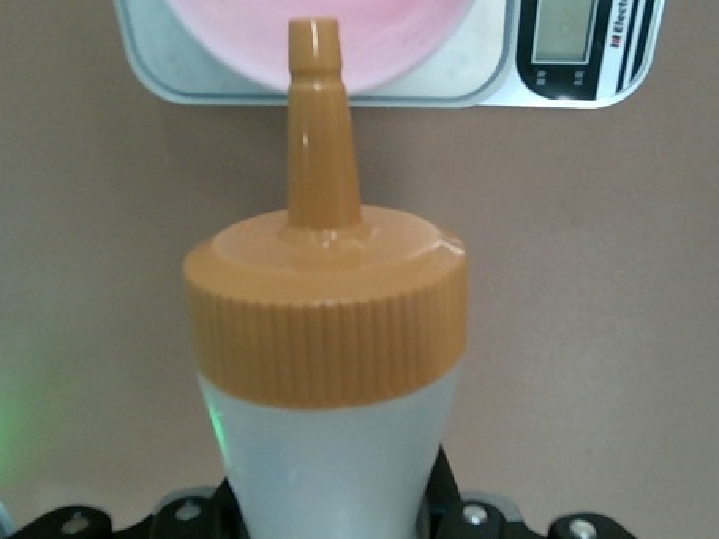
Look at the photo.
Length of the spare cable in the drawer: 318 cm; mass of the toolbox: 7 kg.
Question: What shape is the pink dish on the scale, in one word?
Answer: Round

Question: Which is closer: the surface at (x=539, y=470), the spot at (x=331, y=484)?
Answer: the spot at (x=331, y=484)

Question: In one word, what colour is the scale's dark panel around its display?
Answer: Black

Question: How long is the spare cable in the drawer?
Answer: The spare cable in the drawer is 318 cm long.

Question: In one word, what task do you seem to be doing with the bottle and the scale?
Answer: Dispensing

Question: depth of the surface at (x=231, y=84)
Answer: 240 millimetres

